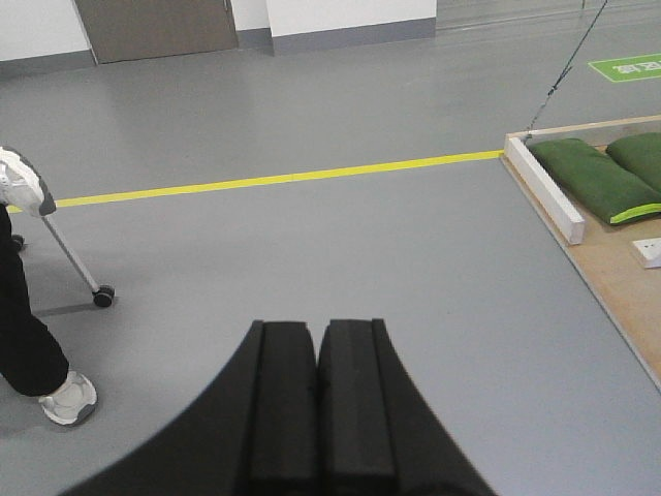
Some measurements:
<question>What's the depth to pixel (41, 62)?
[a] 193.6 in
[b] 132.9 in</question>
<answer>b</answer>
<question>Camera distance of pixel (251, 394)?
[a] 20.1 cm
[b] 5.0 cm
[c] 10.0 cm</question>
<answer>c</answer>
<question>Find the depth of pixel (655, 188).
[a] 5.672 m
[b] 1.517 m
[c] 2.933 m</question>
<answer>b</answer>
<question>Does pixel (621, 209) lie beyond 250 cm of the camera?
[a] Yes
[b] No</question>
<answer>b</answer>
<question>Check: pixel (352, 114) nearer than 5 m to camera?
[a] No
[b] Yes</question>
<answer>b</answer>
